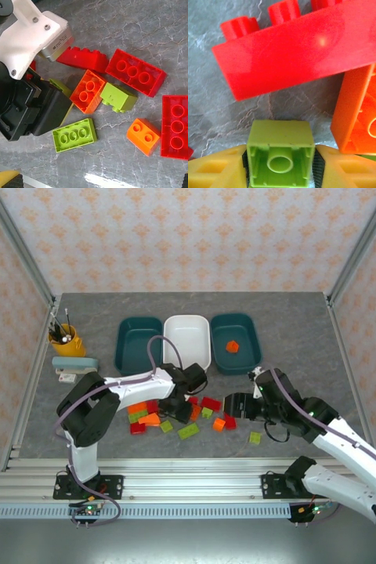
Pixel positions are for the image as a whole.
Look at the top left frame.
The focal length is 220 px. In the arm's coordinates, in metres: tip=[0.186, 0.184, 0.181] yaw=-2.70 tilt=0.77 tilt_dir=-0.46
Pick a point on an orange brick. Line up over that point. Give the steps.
Orange brick: at (143, 136)
Going straight down, the gripper lands at: (178, 148)
Error right in the image: about -0.033 m
Error up in the image: about 0.012 m
Image right, in the arm's axes = (cos(yaw), sin(yaw)) = (cos(-2.70), sin(-2.70)) = (-0.904, -0.427)
Image up, in the arm's axes = (-sin(yaw), cos(yaw)) = (0.427, -0.904)
Move = error right * image right + error up * image up = -0.033 * (-0.904, -0.427) + 0.012 * (0.427, -0.904) = (0.035, 0.003) m
Target = tip + move = (0.186, 0.184) + (0.035, 0.003) = (0.221, 0.187) m
Distance to move = sqrt(0.035^2 + 0.003^2) = 0.035 m
Lined up already (within 0.02 m)? 0.035 >= 0.02, so no
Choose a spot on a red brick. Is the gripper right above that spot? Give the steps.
Red brick: at (178, 126)
Going straight down, the gripper lands at: (178, 148)
Error right in the image: about 0.000 m
Error up in the image: about 0.022 m
Image right, in the arm's axes = (cos(yaw), sin(yaw)) = (cos(-2.70), sin(-2.70)) = (-0.904, -0.427)
Image up, in the arm's axes = (-sin(yaw), cos(yaw)) = (0.427, -0.904)
Move = error right * image right + error up * image up = 0.000 * (-0.904, -0.427) + 0.022 * (0.427, -0.904) = (0.009, -0.020) m
Target = tip + move = (0.186, 0.184) + (0.009, -0.020) = (0.195, 0.164) m
Distance to move = sqrt(0.009^2 + (-0.020)^2) = 0.022 m
Lined up (within 0.02 m)? 0.022 >= 0.02, so no
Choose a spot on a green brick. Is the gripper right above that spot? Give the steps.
Green brick: at (74, 135)
Going straight down, the gripper lands at: (178, 148)
Error right in the image: about -0.138 m
Error up in the image: about 0.011 m
Image right, in the arm's axes = (cos(yaw), sin(yaw)) = (cos(-2.70), sin(-2.70)) = (-0.904, -0.427)
Image up, in the arm's axes = (-sin(yaw), cos(yaw)) = (0.427, -0.904)
Move = error right * image right + error up * image up = -0.138 * (-0.904, -0.427) + 0.011 * (0.427, -0.904) = (0.129, 0.049) m
Target = tip + move = (0.186, 0.184) + (0.129, 0.049) = (0.315, 0.233) m
Distance to move = sqrt(0.129^2 + 0.049^2) = 0.138 m
Lined up (within 0.02 m)? 0.138 >= 0.02, so no
